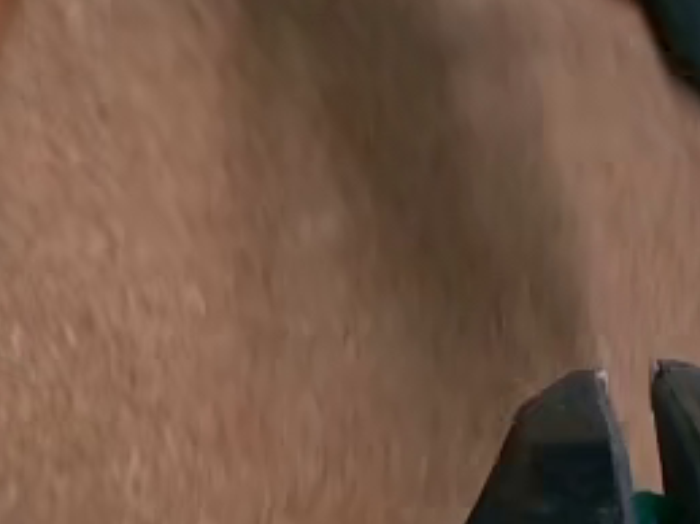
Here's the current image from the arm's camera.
What's the distance to the spot at (155, 320) from the camera position (cm)? No need to be exact. Digits only. -> 18
What's the distance to the spot at (363, 449) from the camera position (cm)? No need to be exact. Digits only. -> 19
What's the distance to the spot at (225, 106) from the camera position (cm)? No need to be exact. Digits only. -> 20
What's the distance to the spot at (358, 228) from the camera position (cm)? No need to be exact. Digits only. -> 20
What's the distance to the spot at (671, 511) from the camera position (cm)? No need to be exact. Digits only. -> 8
